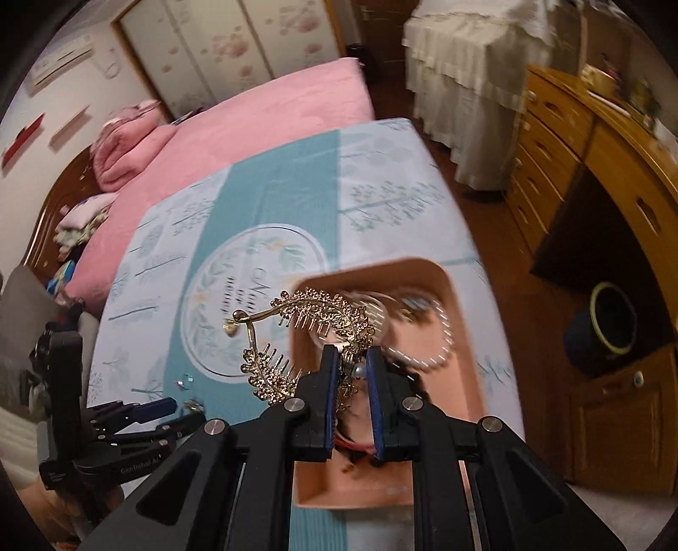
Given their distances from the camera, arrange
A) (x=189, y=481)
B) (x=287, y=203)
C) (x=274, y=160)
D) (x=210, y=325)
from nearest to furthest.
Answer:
(x=189, y=481), (x=210, y=325), (x=287, y=203), (x=274, y=160)

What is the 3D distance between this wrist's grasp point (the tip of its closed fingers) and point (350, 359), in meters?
0.003

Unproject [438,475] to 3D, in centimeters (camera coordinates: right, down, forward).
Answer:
(2.2, 4.6, 5.0)

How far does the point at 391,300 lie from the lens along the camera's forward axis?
226 millimetres

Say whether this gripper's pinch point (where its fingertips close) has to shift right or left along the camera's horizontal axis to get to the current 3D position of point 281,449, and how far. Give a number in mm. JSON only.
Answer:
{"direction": "left", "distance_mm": 19}

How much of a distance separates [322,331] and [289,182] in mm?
307

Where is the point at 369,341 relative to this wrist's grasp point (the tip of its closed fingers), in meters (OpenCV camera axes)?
(0.010, -0.010, 0.008)

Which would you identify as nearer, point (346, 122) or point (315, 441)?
point (315, 441)

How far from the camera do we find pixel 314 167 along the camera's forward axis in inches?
14.99

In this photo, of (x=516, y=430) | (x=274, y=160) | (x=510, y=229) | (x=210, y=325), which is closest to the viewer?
(x=516, y=430)

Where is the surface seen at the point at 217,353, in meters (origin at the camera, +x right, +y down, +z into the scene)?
(-0.147, 0.068, 0.257)

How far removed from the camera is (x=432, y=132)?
131.8 centimetres

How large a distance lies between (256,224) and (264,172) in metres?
0.139

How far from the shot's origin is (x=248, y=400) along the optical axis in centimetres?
22.4

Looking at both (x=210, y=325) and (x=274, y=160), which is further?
(x=274, y=160)

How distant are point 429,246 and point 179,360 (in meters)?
0.322

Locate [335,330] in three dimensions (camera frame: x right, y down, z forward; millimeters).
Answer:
(-7, 21, 142)

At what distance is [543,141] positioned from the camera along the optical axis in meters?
0.564

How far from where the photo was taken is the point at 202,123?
1298 millimetres

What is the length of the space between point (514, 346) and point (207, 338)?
93.0 cm

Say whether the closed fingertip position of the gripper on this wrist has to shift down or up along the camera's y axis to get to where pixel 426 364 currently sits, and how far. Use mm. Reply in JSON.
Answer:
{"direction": "down", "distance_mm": 23}

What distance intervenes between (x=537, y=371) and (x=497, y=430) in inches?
37.04

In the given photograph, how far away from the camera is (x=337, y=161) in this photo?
0.375m

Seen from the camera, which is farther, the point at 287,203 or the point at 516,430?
the point at 287,203

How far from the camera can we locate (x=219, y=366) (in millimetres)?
248

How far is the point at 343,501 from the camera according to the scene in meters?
0.141

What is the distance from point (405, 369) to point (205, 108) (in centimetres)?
326.9
